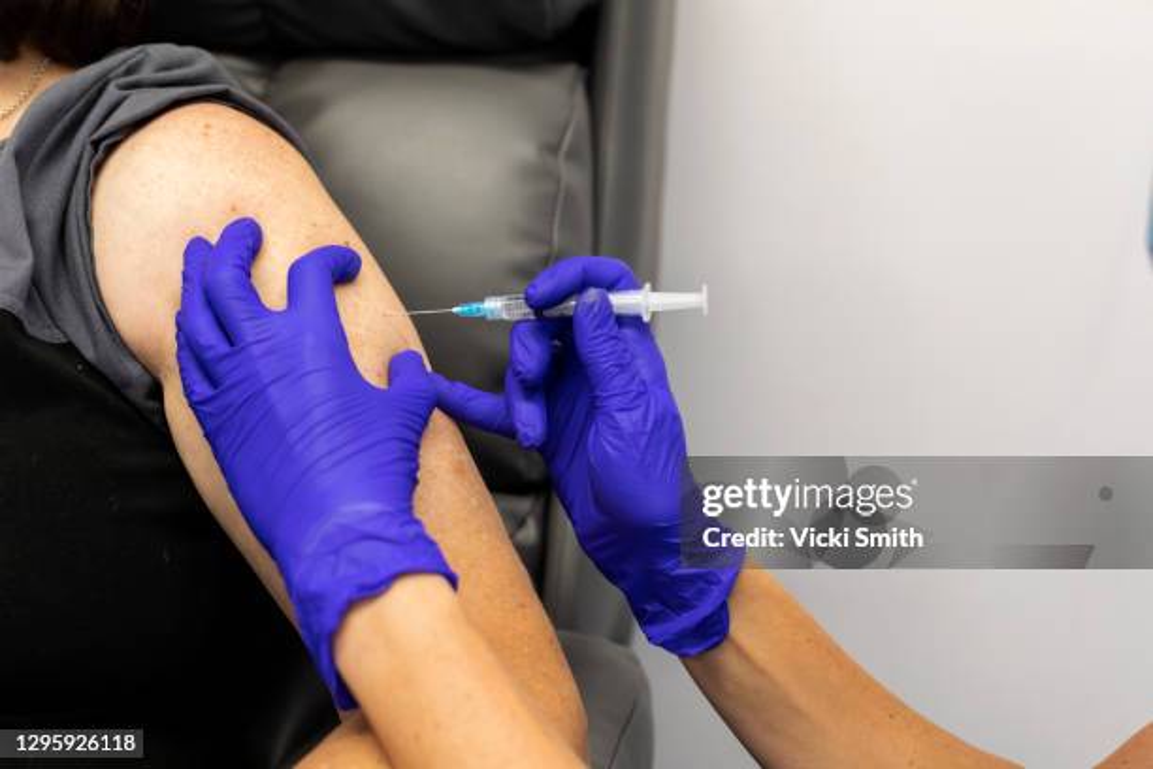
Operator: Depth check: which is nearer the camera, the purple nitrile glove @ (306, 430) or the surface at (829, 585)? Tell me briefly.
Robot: That would be the purple nitrile glove @ (306, 430).
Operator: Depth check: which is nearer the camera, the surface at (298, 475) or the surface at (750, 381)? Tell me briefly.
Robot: That would be the surface at (298, 475).
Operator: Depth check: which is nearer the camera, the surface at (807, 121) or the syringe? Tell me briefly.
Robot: That would be the syringe.
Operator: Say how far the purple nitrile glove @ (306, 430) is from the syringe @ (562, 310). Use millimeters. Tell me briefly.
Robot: Best guess: 144 mm.
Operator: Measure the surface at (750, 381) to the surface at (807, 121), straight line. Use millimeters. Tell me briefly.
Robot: Roughly 162 mm in a straight line.
